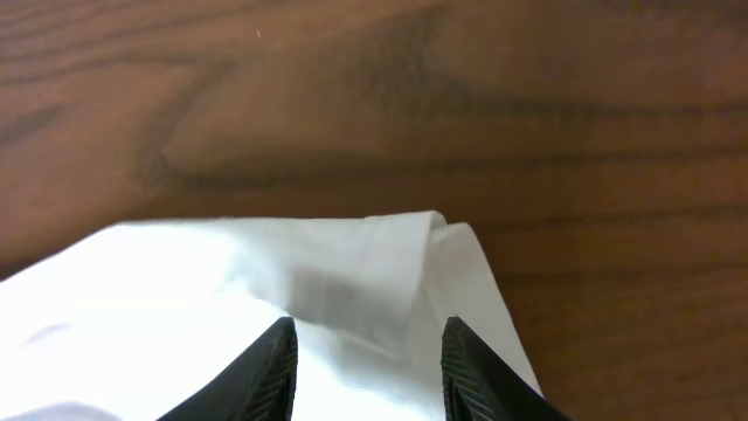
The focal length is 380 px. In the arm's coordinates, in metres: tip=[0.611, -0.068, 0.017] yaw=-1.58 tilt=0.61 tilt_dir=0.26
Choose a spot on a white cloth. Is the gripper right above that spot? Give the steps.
White cloth: pixel (138, 310)
Where the gripper would land: (383, 333)
Gap right in the image ≈ -0.085 m
Gap up in the image ≈ 0.004 m
Image right, in the arm's axes = (cos(yaw), sin(yaw)) = (cos(-1.58), sin(-1.58)) = (-0.009, -1.000)
Image up, in the arm's axes = (-sin(yaw), cos(yaw)) = (1.000, -0.009)
Move = gap right * image right + gap up * image up = -0.085 * (-0.009, -1.000) + 0.004 * (1.000, -0.009) = (0.005, 0.085) m
New position = tip + move = (0.611, -0.068) + (0.005, 0.085) = (0.616, 0.017) m
Length of the move = sqrt(0.005^2 + 0.085^2) = 0.085 m
Lined up (within 0.02 m)? 0.085 >= 0.02, so no
